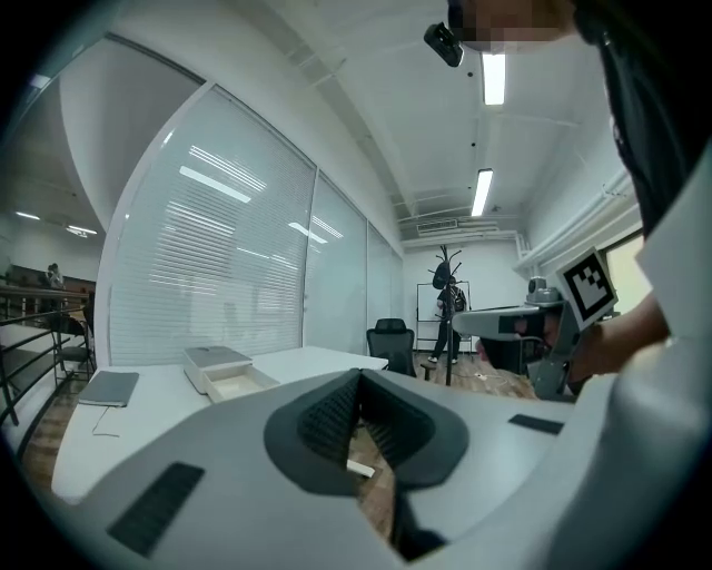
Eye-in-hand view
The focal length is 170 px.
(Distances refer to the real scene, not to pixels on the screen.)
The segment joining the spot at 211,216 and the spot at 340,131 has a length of 2.0 m.
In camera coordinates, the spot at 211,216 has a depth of 0.6 m.
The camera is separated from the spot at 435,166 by 2.3 m.
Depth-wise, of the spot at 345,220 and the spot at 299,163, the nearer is the spot at 299,163.
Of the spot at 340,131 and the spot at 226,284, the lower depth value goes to the spot at 226,284.
